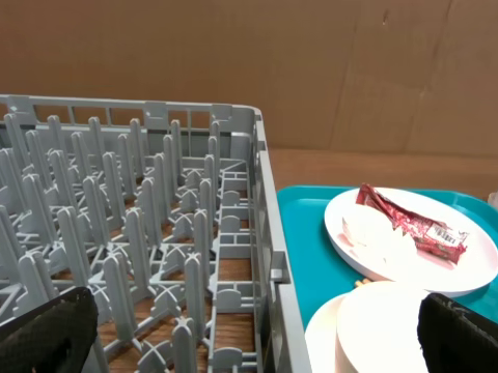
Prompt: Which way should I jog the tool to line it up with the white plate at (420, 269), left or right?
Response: right

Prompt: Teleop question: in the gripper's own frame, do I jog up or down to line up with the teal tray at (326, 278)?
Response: down

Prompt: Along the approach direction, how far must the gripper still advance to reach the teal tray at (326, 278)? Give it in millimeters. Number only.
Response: 191

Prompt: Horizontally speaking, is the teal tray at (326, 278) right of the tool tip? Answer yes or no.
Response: yes

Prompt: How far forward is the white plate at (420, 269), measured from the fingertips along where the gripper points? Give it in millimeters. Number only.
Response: 203

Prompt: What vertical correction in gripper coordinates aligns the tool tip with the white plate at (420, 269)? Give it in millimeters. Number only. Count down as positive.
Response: 156

